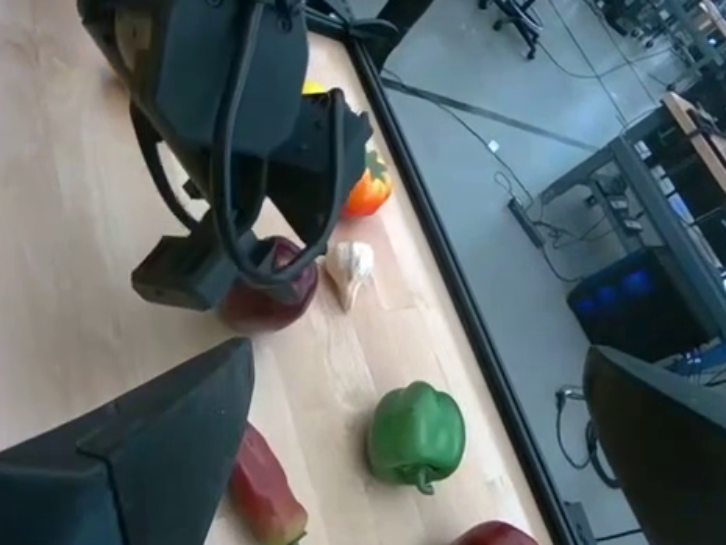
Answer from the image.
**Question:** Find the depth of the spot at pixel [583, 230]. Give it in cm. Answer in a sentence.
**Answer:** Along the camera's viewing axis, the spot at pixel [583, 230] is 303.2 centimetres out.

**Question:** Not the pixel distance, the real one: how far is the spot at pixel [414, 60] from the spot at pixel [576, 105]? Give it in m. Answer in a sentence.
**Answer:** The direct distance between the spot at pixel [414, 60] and the spot at pixel [576, 105] works out to 1.999 metres.

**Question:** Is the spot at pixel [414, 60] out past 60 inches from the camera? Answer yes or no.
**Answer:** Yes

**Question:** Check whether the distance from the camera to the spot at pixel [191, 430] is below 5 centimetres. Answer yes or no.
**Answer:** No

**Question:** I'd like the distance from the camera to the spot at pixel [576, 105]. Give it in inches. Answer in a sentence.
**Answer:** From where the picture was taken, the spot at pixel [576, 105] is about 164.4 inches away.

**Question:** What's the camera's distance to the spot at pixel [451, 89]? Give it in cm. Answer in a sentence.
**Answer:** The spot at pixel [451, 89] is at a depth of 295.6 centimetres.

